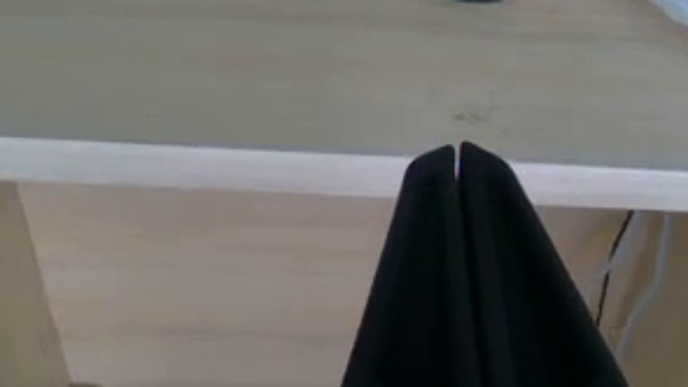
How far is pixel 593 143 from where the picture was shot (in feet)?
0.927

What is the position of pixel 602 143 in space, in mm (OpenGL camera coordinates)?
(98, 18, -283)

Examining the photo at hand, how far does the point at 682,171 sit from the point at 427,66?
0.115 m

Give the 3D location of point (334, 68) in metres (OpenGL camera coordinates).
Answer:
(-0.005, 0.052, -0.324)

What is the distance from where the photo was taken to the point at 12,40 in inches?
13.15

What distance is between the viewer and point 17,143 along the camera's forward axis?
0.895ft

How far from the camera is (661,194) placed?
0.275 meters

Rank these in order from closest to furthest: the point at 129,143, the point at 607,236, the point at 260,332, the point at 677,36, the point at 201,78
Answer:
the point at 129,143 < the point at 201,78 < the point at 677,36 < the point at 607,236 < the point at 260,332

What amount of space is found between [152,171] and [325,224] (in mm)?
606

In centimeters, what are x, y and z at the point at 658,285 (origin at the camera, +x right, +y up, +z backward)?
(34.0, -10.3, -80.1)

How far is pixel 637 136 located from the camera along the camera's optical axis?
28.8cm

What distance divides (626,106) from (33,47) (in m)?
0.250

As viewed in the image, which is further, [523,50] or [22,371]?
[22,371]

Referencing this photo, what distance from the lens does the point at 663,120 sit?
29.8 centimetres

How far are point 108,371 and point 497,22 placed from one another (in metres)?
0.835

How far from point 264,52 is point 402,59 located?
6.0 cm

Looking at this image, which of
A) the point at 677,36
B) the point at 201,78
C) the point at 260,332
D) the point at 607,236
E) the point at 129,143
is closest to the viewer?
the point at 129,143

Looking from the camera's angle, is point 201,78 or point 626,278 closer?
point 201,78

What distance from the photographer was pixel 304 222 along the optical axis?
876 mm

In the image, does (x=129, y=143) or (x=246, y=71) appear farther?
(x=246, y=71)

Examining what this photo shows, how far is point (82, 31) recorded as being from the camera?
34.3 cm

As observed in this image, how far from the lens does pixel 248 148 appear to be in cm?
27.2

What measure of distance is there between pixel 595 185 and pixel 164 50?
0.189m
